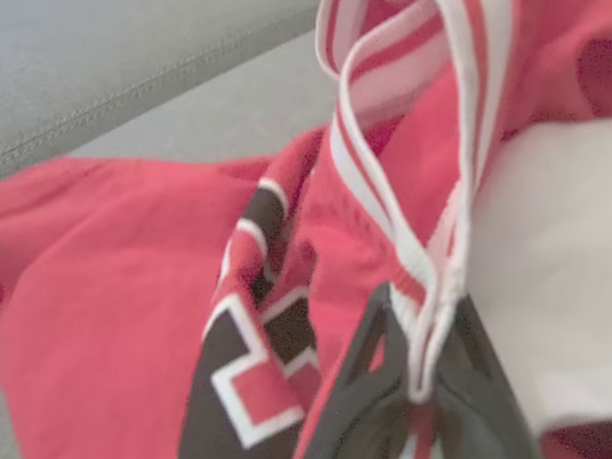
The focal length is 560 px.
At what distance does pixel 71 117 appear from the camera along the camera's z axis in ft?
1.590

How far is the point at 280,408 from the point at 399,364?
3.3 cm

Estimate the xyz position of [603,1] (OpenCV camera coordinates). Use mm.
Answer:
(60, -47, 105)

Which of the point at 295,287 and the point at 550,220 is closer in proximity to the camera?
the point at 550,220

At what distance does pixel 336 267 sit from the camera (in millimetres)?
111

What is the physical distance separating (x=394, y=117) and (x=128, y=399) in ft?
0.293

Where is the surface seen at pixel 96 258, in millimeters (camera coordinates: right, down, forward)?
(-57, 8, 167)

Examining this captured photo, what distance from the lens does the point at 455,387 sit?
0.073m

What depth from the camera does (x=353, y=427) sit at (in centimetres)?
7.1

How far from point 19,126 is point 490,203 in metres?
0.459

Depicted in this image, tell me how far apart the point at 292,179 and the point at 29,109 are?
1.331 ft

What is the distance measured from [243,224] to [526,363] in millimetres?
75

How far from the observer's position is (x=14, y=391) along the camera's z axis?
0.156 m

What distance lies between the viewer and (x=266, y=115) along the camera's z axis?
281mm

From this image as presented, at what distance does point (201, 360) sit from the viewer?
0.114m

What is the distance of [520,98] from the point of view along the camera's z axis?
10.4cm

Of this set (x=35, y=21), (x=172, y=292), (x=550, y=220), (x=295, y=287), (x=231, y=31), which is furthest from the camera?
(x=35, y=21)

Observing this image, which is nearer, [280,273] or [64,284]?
[280,273]

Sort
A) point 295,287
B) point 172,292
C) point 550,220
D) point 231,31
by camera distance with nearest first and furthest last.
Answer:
point 550,220
point 295,287
point 172,292
point 231,31

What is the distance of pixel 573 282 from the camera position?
9.2 centimetres

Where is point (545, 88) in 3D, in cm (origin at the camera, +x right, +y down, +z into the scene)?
(4.6, -2.8, 10.3)

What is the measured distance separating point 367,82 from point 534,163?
37 millimetres

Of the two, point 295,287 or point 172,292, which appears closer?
point 295,287
